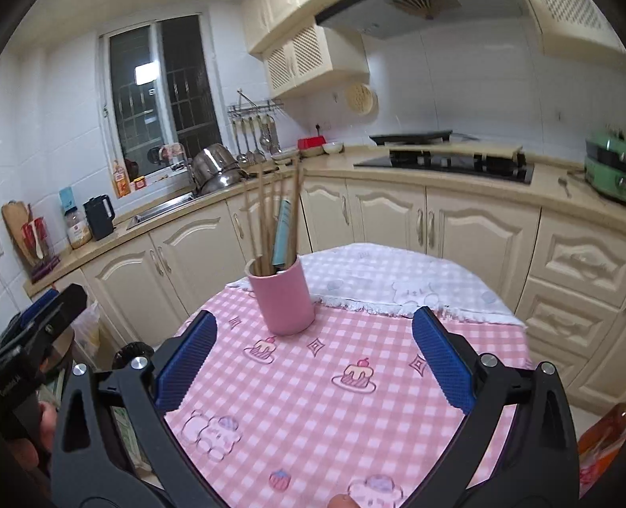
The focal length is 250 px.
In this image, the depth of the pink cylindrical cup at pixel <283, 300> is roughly 33 cm.
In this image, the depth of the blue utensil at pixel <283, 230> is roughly 36 cm.
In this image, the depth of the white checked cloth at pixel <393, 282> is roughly 42 cm.
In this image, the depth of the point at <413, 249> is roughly 91 cm.
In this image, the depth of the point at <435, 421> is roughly 19 cm.
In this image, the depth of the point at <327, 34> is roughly 96 cm.
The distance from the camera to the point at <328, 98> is 158 cm.
